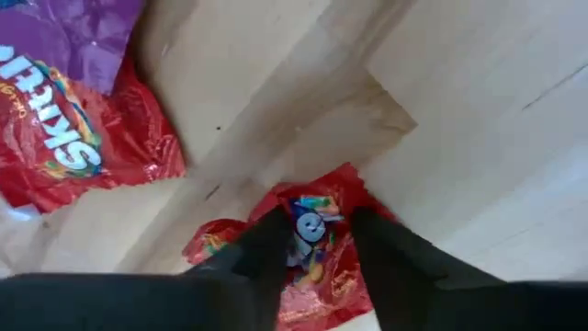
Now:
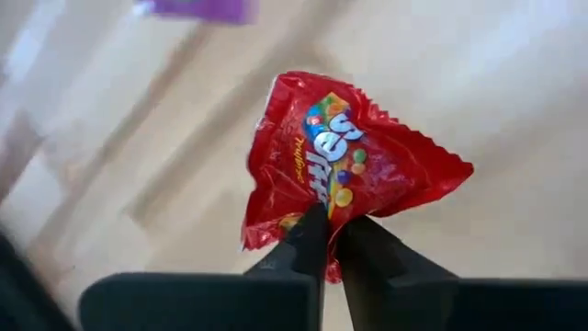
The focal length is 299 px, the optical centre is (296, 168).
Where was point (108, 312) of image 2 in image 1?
on the gripper
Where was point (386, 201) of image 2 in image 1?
moved
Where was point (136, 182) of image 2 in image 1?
[127, 255]
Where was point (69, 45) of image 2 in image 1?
out of view
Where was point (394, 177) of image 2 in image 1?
moved
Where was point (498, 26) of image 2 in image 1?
out of view
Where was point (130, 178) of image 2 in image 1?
[118, 251]
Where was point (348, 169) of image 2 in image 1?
moved
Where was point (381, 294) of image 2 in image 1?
on the gripper
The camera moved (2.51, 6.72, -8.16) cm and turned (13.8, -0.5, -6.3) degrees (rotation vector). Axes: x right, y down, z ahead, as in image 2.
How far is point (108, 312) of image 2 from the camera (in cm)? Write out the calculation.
In image 1: it moves with the camera, so can't triangulate
Depth: about 3.9 cm
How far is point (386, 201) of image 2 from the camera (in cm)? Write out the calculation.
In image 1: it moved, so can't triangulate
Depth: about 9.1 cm
